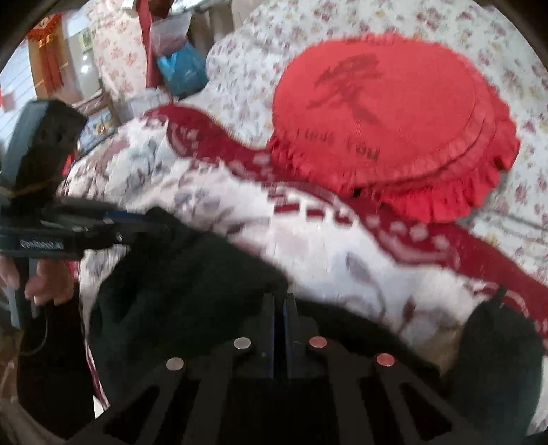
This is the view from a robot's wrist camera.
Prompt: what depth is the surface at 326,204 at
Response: around 22.7 cm

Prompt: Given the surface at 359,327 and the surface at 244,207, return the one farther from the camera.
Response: the surface at 244,207

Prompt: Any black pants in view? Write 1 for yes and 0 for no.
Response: 1

